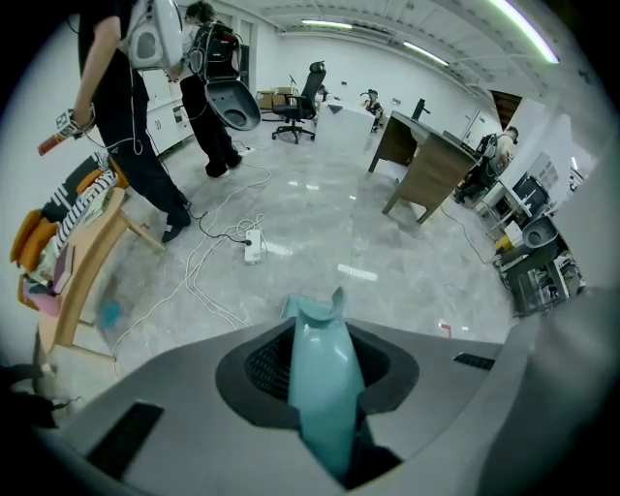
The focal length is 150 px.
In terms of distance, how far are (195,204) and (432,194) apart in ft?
6.095

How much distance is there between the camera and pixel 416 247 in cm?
100.9

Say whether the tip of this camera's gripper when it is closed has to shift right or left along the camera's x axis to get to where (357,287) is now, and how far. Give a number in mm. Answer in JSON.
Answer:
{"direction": "right", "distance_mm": 258}

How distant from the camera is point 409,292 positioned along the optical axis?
2.643ft

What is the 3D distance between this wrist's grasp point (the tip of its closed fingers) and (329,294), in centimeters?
67.6

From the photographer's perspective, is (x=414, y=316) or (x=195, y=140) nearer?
(x=414, y=316)

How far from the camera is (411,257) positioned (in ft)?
3.117

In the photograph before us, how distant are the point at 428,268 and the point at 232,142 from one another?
257.0 cm

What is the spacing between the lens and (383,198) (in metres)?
1.281

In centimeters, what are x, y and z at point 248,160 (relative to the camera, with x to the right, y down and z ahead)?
(-66.5, -93.8, 136.1)

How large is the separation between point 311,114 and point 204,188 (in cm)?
161.3

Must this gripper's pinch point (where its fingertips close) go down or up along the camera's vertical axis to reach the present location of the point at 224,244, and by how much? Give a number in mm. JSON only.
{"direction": "up", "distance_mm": 73}

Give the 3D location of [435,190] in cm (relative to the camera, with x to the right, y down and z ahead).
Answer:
(94.5, -43.7, 86.9)

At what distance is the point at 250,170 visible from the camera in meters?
1.264

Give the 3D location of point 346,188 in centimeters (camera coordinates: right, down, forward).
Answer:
(32.7, -54.8, 127.2)

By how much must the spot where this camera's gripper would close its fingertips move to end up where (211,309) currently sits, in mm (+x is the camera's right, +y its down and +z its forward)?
(-509, 260, 517)

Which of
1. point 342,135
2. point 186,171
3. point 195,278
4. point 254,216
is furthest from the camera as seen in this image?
point 342,135

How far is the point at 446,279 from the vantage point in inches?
34.96

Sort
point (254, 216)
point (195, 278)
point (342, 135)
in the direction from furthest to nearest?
point (342, 135) > point (254, 216) > point (195, 278)

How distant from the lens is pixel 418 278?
0.865m

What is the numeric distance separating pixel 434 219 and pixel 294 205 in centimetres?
143.4

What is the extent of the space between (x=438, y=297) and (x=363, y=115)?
2057 mm

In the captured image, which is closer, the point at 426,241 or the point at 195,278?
the point at 195,278

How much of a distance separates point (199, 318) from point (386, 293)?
103.1cm

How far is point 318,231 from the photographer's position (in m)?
0.965

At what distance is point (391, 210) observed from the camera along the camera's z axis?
47.14 inches

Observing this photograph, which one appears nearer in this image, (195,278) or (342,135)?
(195,278)
